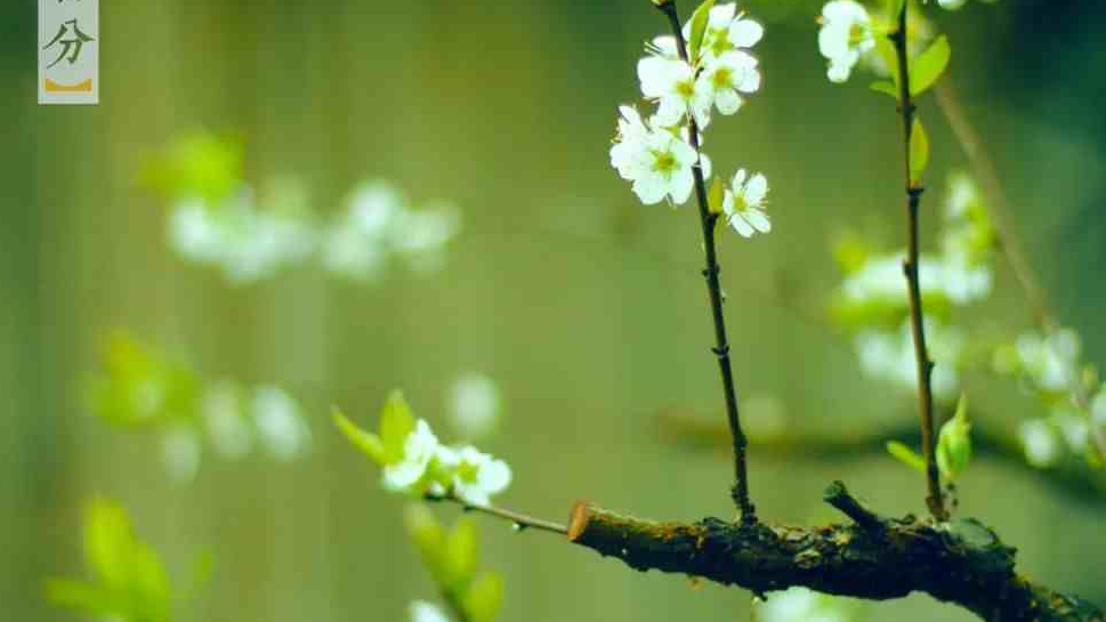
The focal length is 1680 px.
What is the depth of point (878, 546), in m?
0.422
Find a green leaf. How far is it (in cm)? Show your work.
Location: (110, 543)
Edges: (102, 500), (119, 589)
Span in pixels = √((119 - 102)² + (589 - 500)²) = 91 px
True span ≈ 2.7 cm
Depth = focal length · true span / span in pixels = 1680 · 2.7 / 91 = 49.8 cm
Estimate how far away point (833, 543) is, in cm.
42.2
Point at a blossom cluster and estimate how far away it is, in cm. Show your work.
Location: (693, 111)
Edges: (680, 202), (708, 2)
Span in pixels = √((708 - 680)² + (202 - 2)²) = 202 px
True span ≈ 4.9 cm
Depth = focal length · true span / span in pixels = 1680 · 4.9 / 202 = 40.8 cm
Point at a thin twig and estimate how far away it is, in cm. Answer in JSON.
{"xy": [713, 288], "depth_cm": 40.6}
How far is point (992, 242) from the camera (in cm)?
56.4
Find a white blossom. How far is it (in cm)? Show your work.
Location: (655, 160)
Edges: (618, 129), (691, 191)
Span in pixels = √((691 - 618)² + (191 - 129)²) = 96 px
True span ≈ 2.4 cm
Depth = focal length · true span / span in pixels = 1680 · 2.4 / 96 = 42.0 cm
